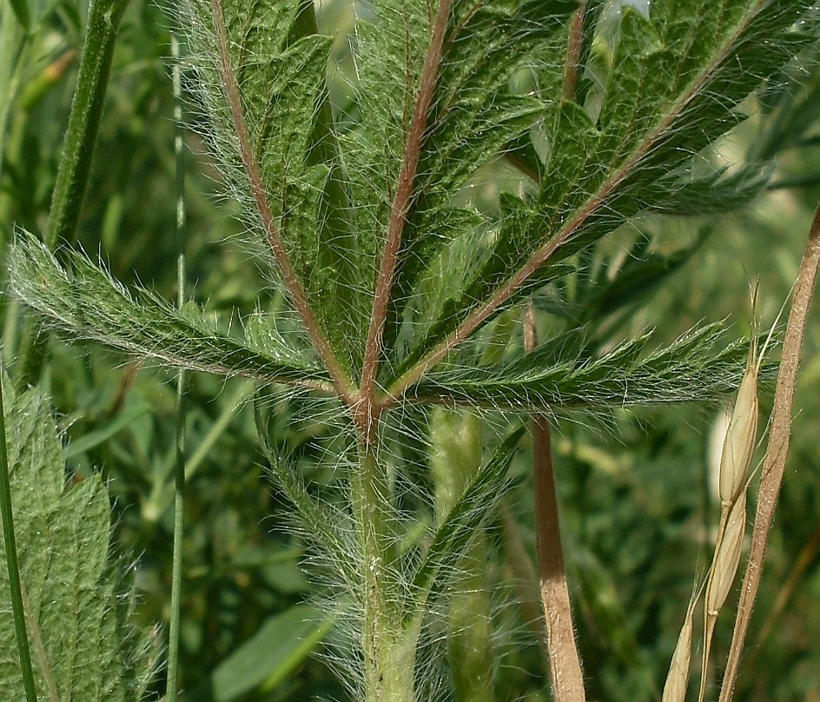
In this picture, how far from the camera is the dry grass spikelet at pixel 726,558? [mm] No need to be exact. It's about 132 mm away.
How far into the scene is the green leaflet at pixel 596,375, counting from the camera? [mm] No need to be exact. Roughly 128 mm.
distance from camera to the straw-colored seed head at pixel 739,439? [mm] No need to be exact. It's roughly 132 mm from the lens.
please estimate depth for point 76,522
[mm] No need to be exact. It's about 147 mm away.
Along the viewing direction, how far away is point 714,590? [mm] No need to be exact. Estimated at 133 mm.
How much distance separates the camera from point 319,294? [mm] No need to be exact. Maybe 131 mm.
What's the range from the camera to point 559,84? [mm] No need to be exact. About 127 mm.
